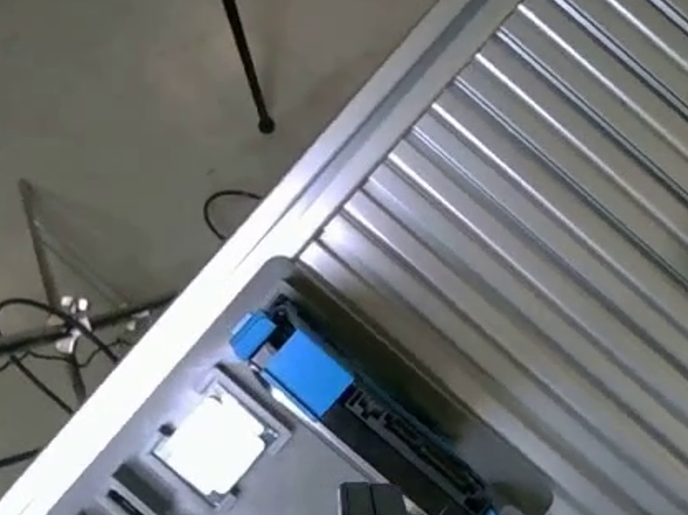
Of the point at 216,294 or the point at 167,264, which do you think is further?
the point at 167,264

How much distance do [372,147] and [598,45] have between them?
0.15 m

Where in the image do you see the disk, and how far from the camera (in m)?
(396, 436), 0.225 m

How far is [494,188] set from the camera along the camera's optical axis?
0.39m

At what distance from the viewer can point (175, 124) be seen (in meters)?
1.22

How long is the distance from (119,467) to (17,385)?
96.9 cm

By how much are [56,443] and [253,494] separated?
11.8cm

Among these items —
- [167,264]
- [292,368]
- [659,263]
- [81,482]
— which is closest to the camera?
[292,368]

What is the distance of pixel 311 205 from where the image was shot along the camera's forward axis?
0.38 meters

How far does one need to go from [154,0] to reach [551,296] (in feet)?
3.62

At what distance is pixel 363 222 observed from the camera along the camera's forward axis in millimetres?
383

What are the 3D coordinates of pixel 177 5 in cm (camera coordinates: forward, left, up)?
(123.2, 32.0, 48.3)

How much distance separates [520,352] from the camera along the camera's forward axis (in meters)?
0.38

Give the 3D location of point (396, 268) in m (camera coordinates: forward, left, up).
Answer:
(0.383, -0.031, -0.006)

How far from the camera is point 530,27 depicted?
0.39 metres

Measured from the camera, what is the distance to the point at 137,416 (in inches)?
14.43

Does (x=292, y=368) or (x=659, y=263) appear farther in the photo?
(x=659, y=263)

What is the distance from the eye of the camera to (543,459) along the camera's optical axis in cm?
38.2
